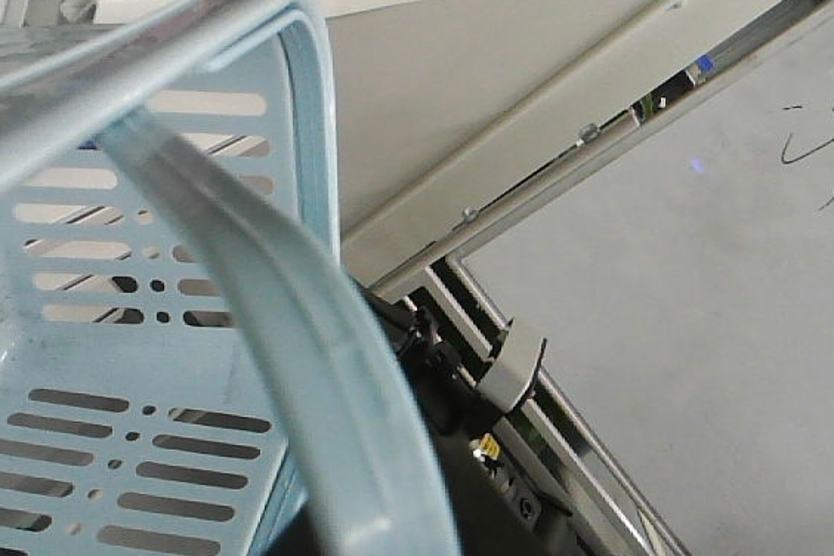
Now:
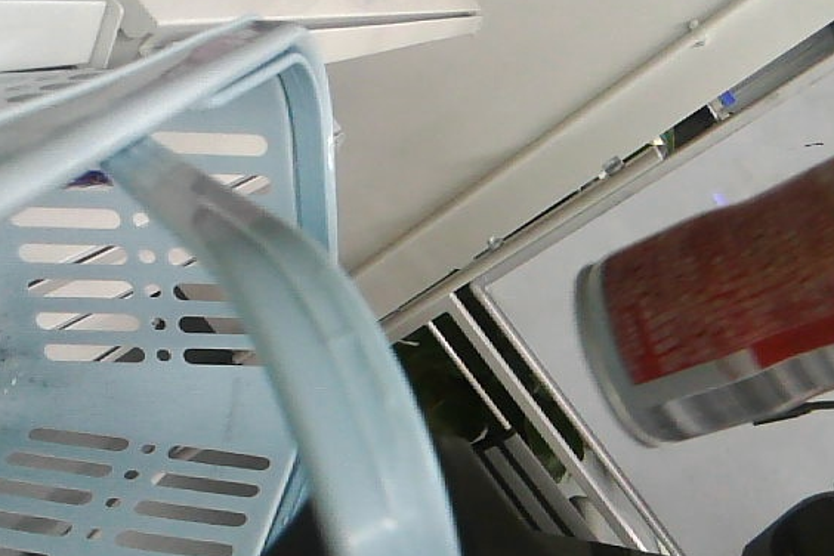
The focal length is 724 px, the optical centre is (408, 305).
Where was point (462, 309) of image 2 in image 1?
[438, 283]
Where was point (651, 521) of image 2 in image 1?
[631, 490]
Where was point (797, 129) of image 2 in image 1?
[775, 92]
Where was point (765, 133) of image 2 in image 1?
[742, 97]
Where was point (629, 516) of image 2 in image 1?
[608, 486]
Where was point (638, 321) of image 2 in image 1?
moved
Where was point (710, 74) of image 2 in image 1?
[686, 38]
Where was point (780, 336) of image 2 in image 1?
moved
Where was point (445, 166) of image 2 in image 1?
[420, 136]
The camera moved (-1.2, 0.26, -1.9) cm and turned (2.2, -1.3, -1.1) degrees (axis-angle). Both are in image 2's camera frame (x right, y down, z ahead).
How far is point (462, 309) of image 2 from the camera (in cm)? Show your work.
Same point in image 1: (438, 283)
Lens distortion: small
With the camera's turn undone = (438, 283) rotated by (-2.2, 1.3, 1.1) degrees = (455, 312)
Parallax in x = 455 − 462 = -7 px, too small to triangulate
Depth ≈ 106.6 cm
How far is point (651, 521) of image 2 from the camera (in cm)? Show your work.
Same point in image 1: (631, 490)
Lens distortion: small
With the camera's turn undone = (631, 490) rotated by (-2.2, 1.3, 1.1) degrees = (648, 526)
Parallax in y = 526 − 521 = 5 px, too small to triangulate
Depth ≈ 107.0 cm
